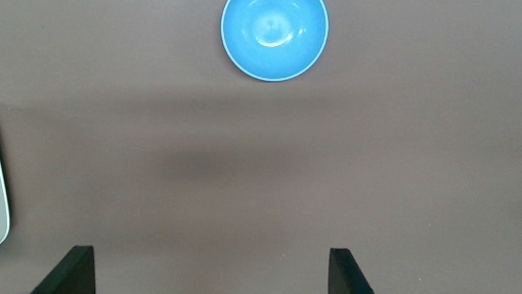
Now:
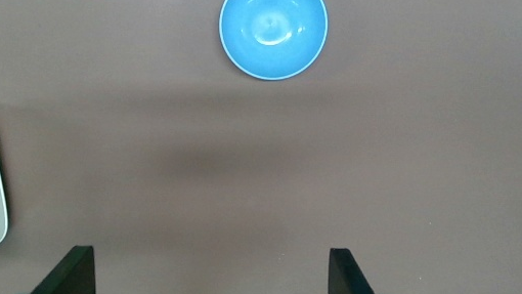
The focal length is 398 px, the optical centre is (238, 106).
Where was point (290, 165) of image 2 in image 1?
[290, 166]
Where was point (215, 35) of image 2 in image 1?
[217, 36]
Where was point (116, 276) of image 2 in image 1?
[117, 276]
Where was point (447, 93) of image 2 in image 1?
[447, 95]
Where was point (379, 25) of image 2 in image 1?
[379, 27]
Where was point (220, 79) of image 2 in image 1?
[221, 80]
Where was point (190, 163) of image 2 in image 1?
[192, 164]
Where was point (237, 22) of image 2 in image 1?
[239, 23]
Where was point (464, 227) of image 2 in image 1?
[463, 228]
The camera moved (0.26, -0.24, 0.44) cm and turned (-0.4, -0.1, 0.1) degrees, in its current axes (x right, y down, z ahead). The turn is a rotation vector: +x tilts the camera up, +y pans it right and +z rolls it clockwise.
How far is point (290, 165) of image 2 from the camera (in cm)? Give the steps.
Match in image 1: (290, 166)
Lens distortion: small
Corrected for the turn = (290, 166) rotated by (0.4, 0.1, -0.1) degrees = (291, 163)
Parallax in y = 163 − 165 = -2 px, too small to triangulate
Estimated depth ≈ 59.0 cm
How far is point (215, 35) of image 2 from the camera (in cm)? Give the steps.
Match in image 1: (217, 36)
Lens distortion: small
Corrected for the turn = (217, 36) rotated by (0.4, 0.1, -0.1) degrees = (218, 33)
Parallax in x = 218 − 215 = 3 px, too small to triangulate
Estimated depth ≈ 54.5 cm
